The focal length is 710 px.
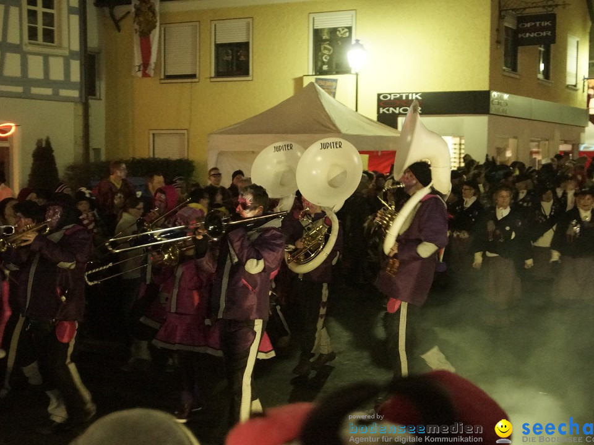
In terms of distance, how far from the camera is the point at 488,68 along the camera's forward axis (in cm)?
1692

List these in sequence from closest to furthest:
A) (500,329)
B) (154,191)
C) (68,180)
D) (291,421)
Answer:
(291,421) → (500,329) → (154,191) → (68,180)

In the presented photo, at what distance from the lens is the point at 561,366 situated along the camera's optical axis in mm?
6549

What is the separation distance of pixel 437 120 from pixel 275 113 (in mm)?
7043

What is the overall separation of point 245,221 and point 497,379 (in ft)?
9.22

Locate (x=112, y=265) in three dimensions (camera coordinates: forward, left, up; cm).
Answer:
(663, 171, -40)

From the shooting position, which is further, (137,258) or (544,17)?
(544,17)

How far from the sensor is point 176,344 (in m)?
5.28

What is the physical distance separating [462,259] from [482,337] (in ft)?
7.75

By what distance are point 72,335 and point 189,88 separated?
50.6 feet

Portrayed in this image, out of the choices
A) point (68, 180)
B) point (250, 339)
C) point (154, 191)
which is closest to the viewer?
point (250, 339)

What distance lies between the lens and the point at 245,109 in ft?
63.6

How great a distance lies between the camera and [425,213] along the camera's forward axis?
5.33m

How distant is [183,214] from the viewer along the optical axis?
590cm

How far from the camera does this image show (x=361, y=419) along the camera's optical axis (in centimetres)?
201

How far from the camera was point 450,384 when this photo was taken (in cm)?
230

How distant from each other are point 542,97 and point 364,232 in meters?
12.9

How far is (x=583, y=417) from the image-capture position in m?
5.30

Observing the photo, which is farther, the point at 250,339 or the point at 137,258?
the point at 137,258

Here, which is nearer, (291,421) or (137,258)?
(291,421)

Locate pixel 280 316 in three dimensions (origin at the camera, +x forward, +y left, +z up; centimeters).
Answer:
(766, 18, -102)

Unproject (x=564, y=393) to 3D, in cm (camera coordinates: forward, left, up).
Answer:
(580, -219, -140)

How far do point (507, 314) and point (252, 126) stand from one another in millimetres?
5242
